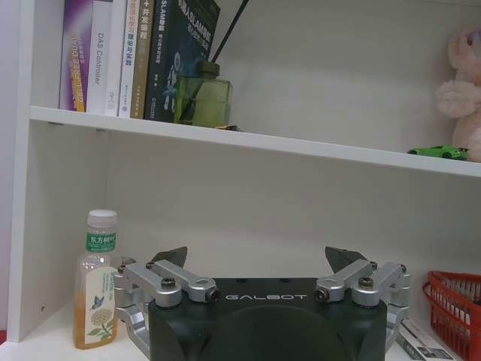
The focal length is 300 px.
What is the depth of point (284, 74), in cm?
62.0
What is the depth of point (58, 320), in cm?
49.7
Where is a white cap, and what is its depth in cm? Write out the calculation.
Pixel: (101, 218)
Edge pixels: (88, 218), (116, 218)
Size in pixels = 116 - 88 = 28 px
Real size ~ 3.9 cm
Depth = focal length * real size / size in pixels = 300 * 3.9 / 28 = 41.8 cm
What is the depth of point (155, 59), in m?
0.438
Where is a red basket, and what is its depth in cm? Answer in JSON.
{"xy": [452, 293], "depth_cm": 54.8}
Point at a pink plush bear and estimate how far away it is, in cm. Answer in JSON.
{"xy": [458, 95], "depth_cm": 51.3}
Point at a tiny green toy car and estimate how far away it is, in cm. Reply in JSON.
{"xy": [448, 152], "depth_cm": 44.2}
